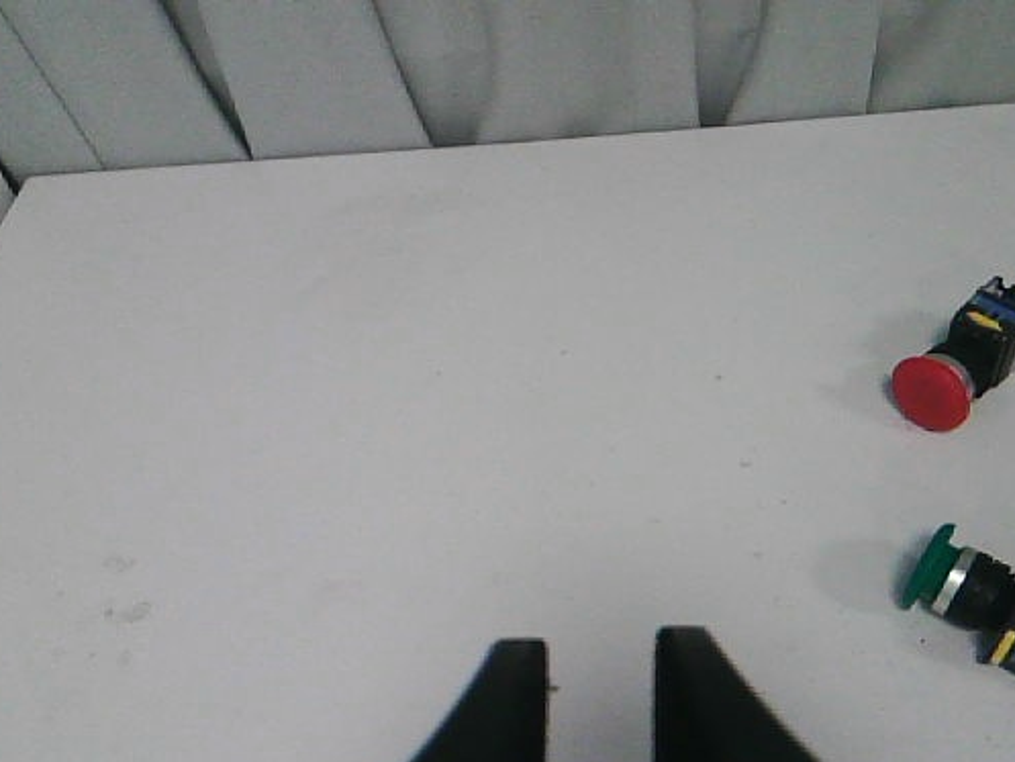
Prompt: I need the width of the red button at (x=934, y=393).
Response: 3.7 cm

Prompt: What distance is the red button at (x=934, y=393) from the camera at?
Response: 44.5 cm

